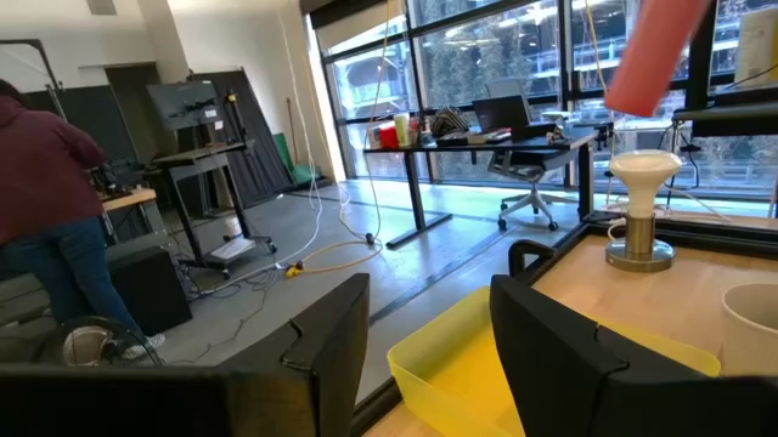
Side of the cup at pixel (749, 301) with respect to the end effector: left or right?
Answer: Right
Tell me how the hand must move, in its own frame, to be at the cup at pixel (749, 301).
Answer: Right 31.7 cm / down 13.5 cm / forward 21.6 cm
